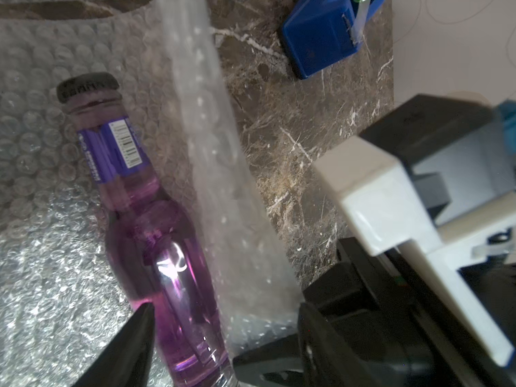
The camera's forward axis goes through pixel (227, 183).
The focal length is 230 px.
Starting at the gripper's fingertips, how far do you go along each camera axis (x right, y down, z forward) to get to the purple bottle? Answer in m as x, y, z. Answer: [-0.038, -0.016, 0.028]
